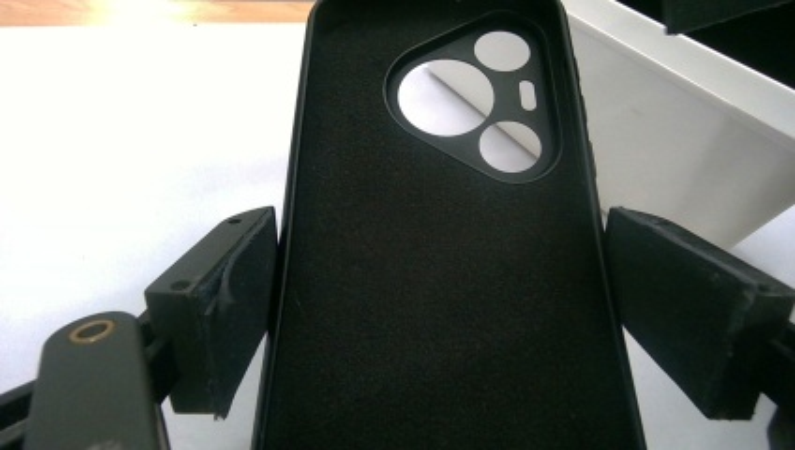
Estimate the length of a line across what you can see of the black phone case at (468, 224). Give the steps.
True span ≈ 7.1 cm
Edge pixels: (283, 223), (600, 225)
Apparent span = √((600 - 283)² + (225 - 223)²) = 317 px
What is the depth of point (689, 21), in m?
0.140
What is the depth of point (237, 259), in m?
0.072
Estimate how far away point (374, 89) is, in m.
0.109
